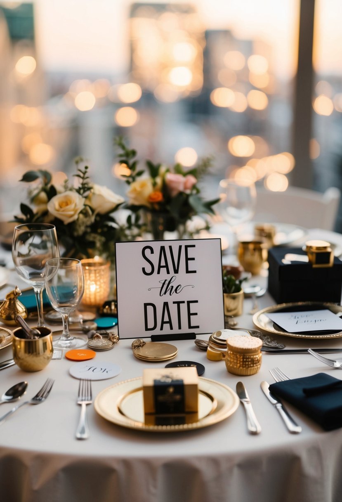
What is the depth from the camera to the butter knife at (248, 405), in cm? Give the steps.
Opposite edges: (237, 383), (257, 434)
Real span parallel to the image plane ≈ 9.3 cm
Span in the image = √((257 - 237)² + (434 - 383)²) = 55 px
Focal length ≈ 510 px
Distance = focal length × real span / span in the image = 510 × 9.3 / 55 = 86.2 cm
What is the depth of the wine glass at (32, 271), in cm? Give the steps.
Opposite edges: (39, 223), (39, 326)
Real span parallel to the image plane ≈ 23.6 cm
Span in the image = 326 - 223 = 103 px
Distance = focal length × real span / span in the image = 510 × 23.6 / 103 = 116.9 cm
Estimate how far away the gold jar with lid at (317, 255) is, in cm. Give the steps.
Opposite edges: (304, 250), (333, 250)
Real span parallel to the image plane ≈ 7.3 cm
Span in the image = 333 - 304 = 29 px
Distance = focal length × real span / span in the image = 510 × 7.3 / 29 = 128.4 cm
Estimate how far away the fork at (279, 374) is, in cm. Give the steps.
Opposite edges: (269, 369), (290, 379)
Real span parallel to the image plane ≈ 4.3 cm
Span in the image = √((290 - 269)² + (379 - 369)²) = 23 px
Distance = focal length × real span / span in the image = 510 × 4.3 / 23 = 95.3 cm
